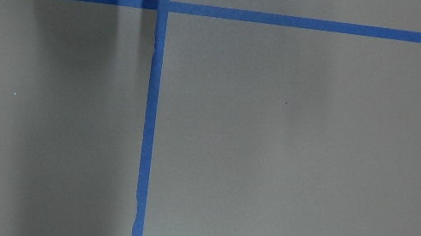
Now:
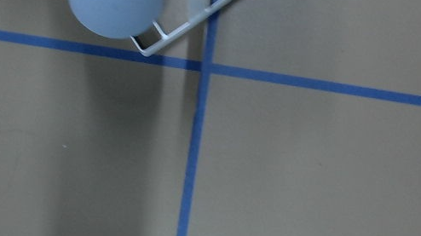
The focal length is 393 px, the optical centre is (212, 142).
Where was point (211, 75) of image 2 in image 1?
[169, 13]
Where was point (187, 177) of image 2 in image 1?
[147, 122]
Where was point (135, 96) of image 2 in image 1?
[88, 39]
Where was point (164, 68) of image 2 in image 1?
[118, 8]
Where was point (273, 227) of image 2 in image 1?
[239, 171]
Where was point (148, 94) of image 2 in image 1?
[102, 35]
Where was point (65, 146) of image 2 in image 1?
[16, 94]
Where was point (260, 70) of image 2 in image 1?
[220, 7]
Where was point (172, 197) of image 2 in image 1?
[132, 143]
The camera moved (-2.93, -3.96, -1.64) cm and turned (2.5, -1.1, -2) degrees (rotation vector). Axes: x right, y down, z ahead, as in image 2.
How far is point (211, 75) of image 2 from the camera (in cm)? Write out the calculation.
Same point in image 1: (169, 13)
Lens distortion: small
Without the rotation = (169, 13) rotated by (-2.5, 1.1, 2) degrees = (181, 31)
Parallax in y = 31 - 75 = -44 px
Pixels from centre = 31 - 142 = -111 px
Depth = (focal length · move down - pixels from centre · move ahead) / parallax = (393 · (-3.96) - (-111) · (-1.64)) / (-44) = (-1556.28 - 182.04) / (-44) = -1738.32 / (-44) = 39.5 cm
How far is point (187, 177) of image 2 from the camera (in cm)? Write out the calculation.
Same point in image 1: (147, 122)
Lens distortion: small
Without the rotation = (147, 122) rotated by (-2.5, 1.1, 2) degrees = (155, 137)
Parallax in y = 137 - 177 = -40 px
Pixels from centre = 137 - 142 = -5 px
Depth = (focal length · move down - pixels from centre · move ahead) / parallax = (393 · (-3.96) - (-5) · (-1.64)) / (-40) = (-1556.28 - 8.2) / (-40) = -1564.48 / (-40) = 39.1 cm
